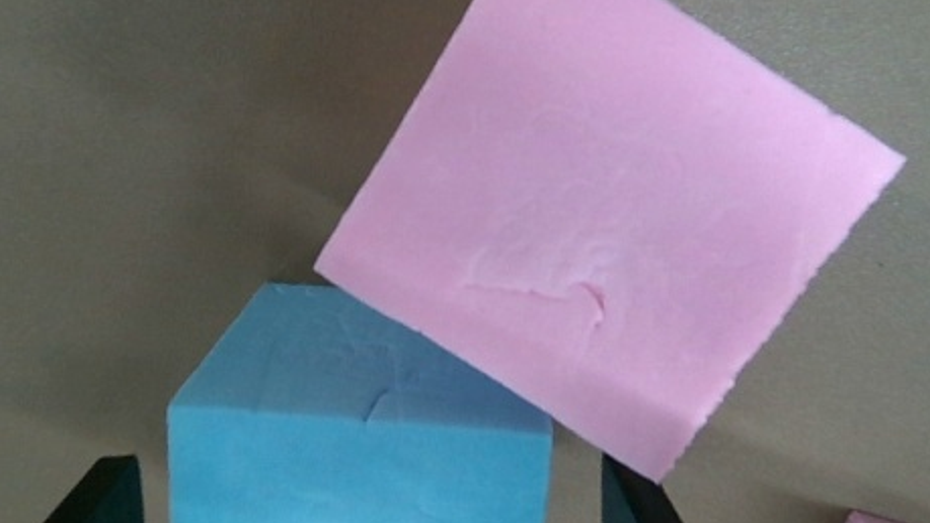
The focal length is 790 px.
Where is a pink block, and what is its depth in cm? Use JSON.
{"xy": [602, 203], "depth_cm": 11.0}
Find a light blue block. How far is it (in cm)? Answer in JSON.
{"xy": [359, 477], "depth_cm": 12.4}
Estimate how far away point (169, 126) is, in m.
0.17
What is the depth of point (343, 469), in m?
0.12
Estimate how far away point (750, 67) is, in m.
0.10
